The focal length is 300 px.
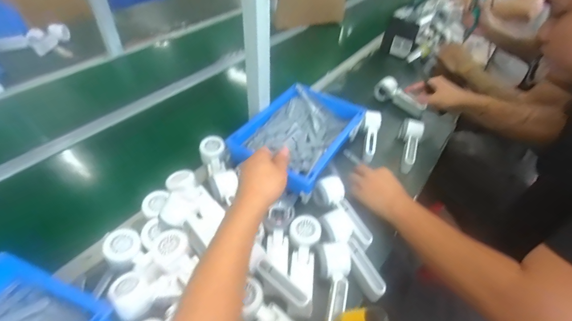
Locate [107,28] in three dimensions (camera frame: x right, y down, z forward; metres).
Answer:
(-0.599, -0.443, 1.001)

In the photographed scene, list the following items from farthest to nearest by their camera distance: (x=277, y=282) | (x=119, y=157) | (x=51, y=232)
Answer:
(x=119, y=157), (x=51, y=232), (x=277, y=282)

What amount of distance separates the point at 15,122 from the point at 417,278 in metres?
1.128

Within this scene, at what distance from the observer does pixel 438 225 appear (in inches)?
19.18

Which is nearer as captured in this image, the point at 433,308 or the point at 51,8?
the point at 433,308

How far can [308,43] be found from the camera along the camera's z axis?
125.7 cm

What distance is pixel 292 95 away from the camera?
31.61 inches

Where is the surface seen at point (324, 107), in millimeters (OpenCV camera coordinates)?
(103, -140, 792)

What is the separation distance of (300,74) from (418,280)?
92.7cm

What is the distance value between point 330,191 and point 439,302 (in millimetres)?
325

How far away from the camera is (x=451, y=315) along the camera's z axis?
61.1 centimetres

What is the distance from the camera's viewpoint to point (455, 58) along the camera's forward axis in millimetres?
1034

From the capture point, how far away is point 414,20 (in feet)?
3.488

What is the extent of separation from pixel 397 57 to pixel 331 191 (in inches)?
31.98

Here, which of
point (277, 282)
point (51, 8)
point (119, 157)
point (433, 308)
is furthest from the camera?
point (51, 8)

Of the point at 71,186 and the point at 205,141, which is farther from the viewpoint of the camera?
the point at 71,186

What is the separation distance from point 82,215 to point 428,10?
5.664 feet

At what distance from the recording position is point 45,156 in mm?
743

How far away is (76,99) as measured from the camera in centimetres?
97.2

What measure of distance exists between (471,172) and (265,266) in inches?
30.04

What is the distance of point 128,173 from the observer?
84.8 centimetres

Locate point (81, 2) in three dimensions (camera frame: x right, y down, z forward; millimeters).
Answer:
(-792, -613, 1156)
